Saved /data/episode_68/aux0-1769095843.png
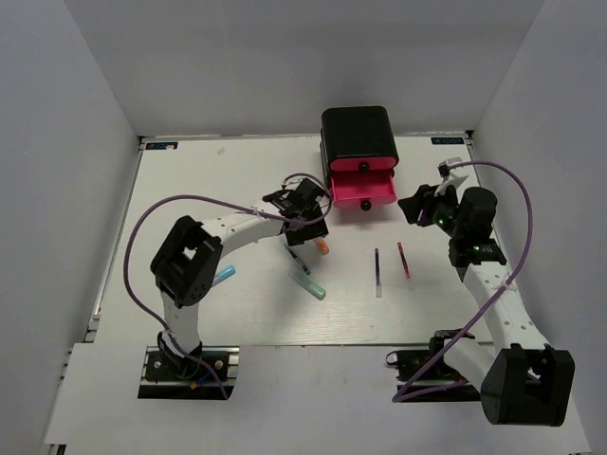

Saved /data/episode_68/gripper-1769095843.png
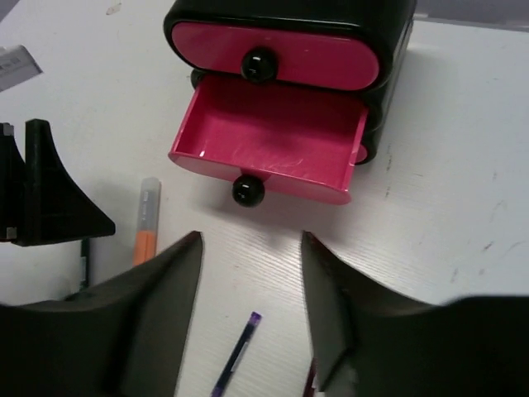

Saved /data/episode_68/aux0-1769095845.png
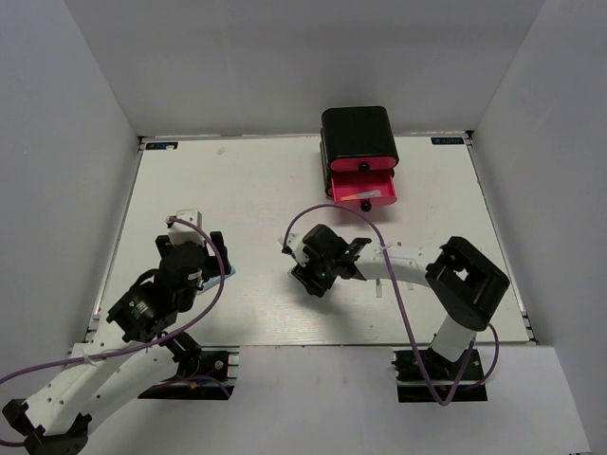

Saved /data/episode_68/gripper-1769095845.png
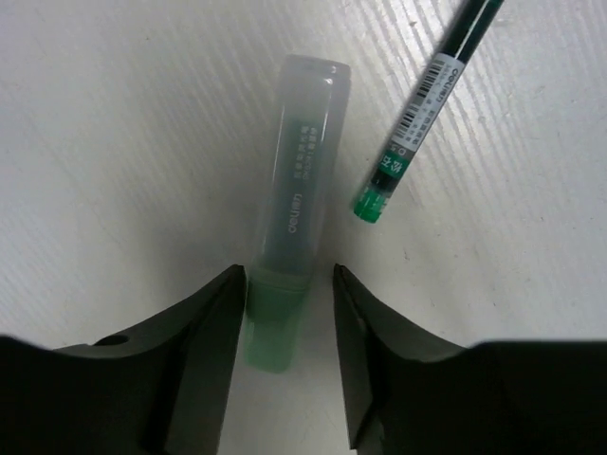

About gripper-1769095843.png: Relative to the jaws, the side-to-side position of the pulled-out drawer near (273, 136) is 1.4 centimetres right.
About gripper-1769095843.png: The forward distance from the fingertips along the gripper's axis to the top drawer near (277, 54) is 16.9 centimetres.
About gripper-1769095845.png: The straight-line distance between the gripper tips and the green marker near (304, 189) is 3.7 centimetres.
